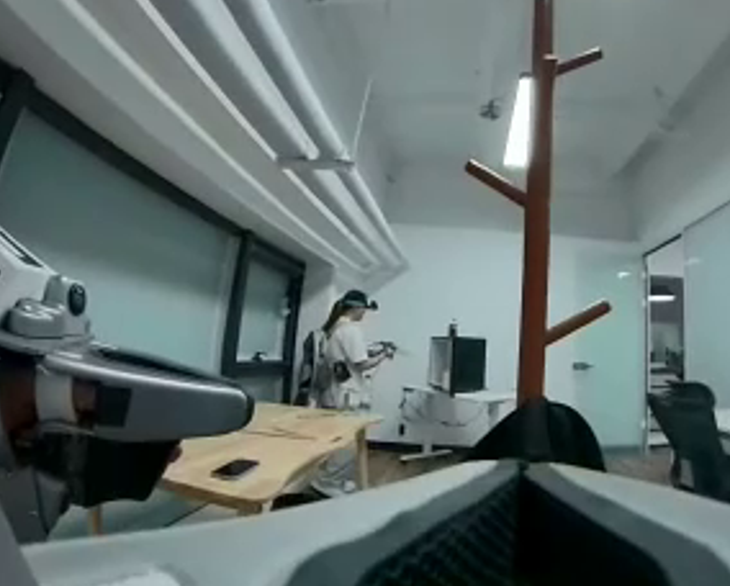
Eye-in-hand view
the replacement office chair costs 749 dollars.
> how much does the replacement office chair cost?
749 dollars
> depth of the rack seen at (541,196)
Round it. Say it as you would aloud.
forty-four centimetres
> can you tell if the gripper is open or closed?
can't tell from this view
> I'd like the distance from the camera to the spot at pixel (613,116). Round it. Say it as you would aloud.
three hundred seven centimetres
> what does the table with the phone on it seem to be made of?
it looks like it's made of light-colored wood.
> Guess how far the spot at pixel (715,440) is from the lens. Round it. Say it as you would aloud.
one hundred twenty-nine centimetres
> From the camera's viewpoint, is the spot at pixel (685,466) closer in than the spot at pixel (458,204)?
yes
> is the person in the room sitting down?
no, they're standing
